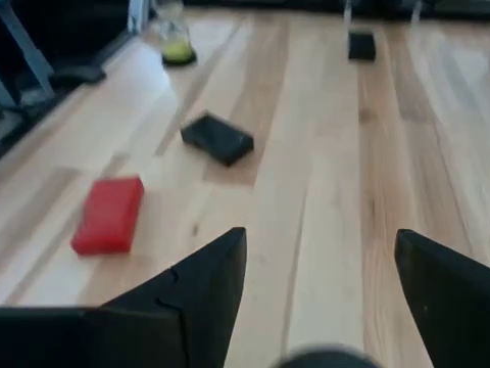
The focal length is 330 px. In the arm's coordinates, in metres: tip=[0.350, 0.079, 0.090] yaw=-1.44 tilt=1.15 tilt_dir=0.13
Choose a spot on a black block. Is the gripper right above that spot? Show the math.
Black block: at (361, 39)
Going straight down, the gripper lands at: (310, 356)
Gap right in the picture: about 0.085 m
Gap up in the picture: about 0.395 m
Picture right, in the arm's axes = (cos(yaw), sin(yaw)) = (cos(-1.44), sin(-1.44)) = (0.130, -0.991)
Picture up, in the arm's axes = (-sin(yaw), cos(yaw)) = (0.991, 0.130)
Move = gap right * picture right + gap up * picture up = 0.085 * (0.130, -0.991) + 0.395 * (0.991, 0.130) = (0.402, -0.033) m
Target = tip + move = (0.350, 0.079) + (0.402, -0.033) = (0.752, 0.046) m
Length of the move = sqrt(0.402^2 + (-0.033)^2) = 0.403 m
Lined up (within 0.02 m)? 0.403 >= 0.02, so no
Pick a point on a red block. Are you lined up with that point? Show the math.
Red block: at (107, 226)
Going straight down, the gripper lands at: (310, 356)
Gap right in the picture: about -0.136 m
Gap up in the picture: about 0.077 m
Picture right, in the arm's axes = (cos(yaw), sin(yaw)) = (cos(-1.44), sin(-1.44)) = (0.130, -0.991)
Picture up, in the arm's axes = (-sin(yaw), cos(yaw)) = (0.991, 0.130)
Move = gap right * picture right + gap up * picture up = -0.136 * (0.130, -0.991) + 0.077 * (0.991, 0.130) = (0.059, 0.145) m
Target = tip + move = (0.350, 0.079) + (0.059, 0.145) = (0.409, 0.224) m
Length of the move = sqrt(0.059^2 + 0.145^2) = 0.157 m
Lined up (within 0.02 m)? 0.157 >= 0.02, so no
